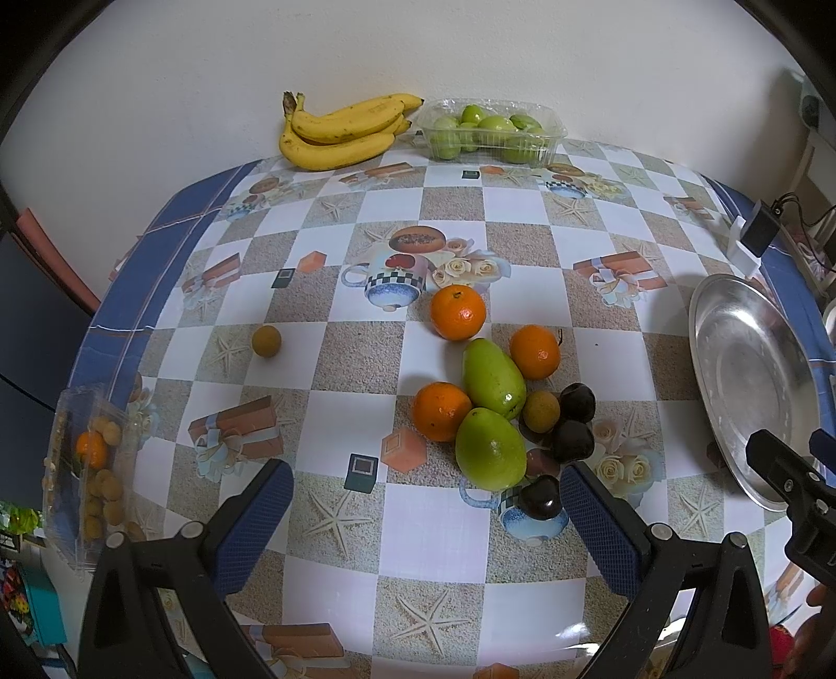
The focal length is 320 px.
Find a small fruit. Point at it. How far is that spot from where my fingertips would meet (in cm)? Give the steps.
Where the fingertips would meet: at (423, 451), depth ≈ 13.1 cm
Small fruit: at (535, 350), depth ≈ 19.3 cm
Ahead = object depth - fingertip depth = 19.3 - 13.1 = 6.2 cm
Right of the fingertips ≈ 7.1 cm
Down from the fingertips ≈ -4.6 cm
Straight-line distance = √(ahead² + right² + down²) = √(6.2² + 7.1² + (-4.6)²) = 10.5 cm
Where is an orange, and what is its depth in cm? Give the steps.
Pixel: (439, 406)
Edge pixels: (424, 435), (453, 385)
Size in pixels = √((453 - 424)² + (435 - 385)²) = 58 px
True size ≈ 3.5 cm
Depth = focal length × true size / size in pixels = 320 × 3.5 / 58 = 19.3 cm
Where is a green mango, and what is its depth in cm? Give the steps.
Pixel: (495, 385)
Edge pixels: (469, 343), (514, 417)
Size in pixels = √((514 - 469)² + (417 - 343)²) = 87 px
True size ≈ 5.4 cm
Depth = focal length × true size / size in pixels = 320 × 5.4 / 87 = 19.9 cm
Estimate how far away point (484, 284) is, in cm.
25.6
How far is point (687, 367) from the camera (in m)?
0.205
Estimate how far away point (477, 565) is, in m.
0.167
